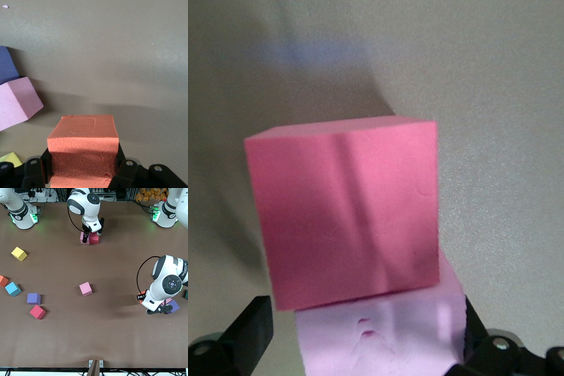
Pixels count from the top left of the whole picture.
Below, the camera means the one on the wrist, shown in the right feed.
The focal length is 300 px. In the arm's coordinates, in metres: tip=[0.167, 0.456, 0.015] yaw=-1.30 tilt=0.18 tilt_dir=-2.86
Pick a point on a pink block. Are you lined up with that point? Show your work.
Pink block: at (380, 342)
Going straight down, the gripper lands at: (361, 299)
Offset right in the picture ≈ 0.009 m
Offset up in the picture ≈ 0.013 m (measured in the arm's xy plane; from this camera angle, the point appears below the landing spot)
Picture right, in the arm's axes = (cos(yaw), sin(yaw)) = (cos(-1.30), sin(-1.30)) = (0.267, -0.964)
Picture up, in the arm's axes = (-sin(yaw), cos(yaw)) = (0.964, 0.267)
Move = offset right × picture right + offset up × picture up = 0.009 × (0.267, -0.964) + 0.013 × (0.964, 0.267) = (0.015, -0.005) m
Target = tip + move = (0.167, 0.456) + (0.015, -0.005) = (0.182, 0.451) m
Distance to move = √(0.015² + (-0.005)²) = 0.016 m
Lined up (within 0.02 m)? 0.016 < 0.02, so yes
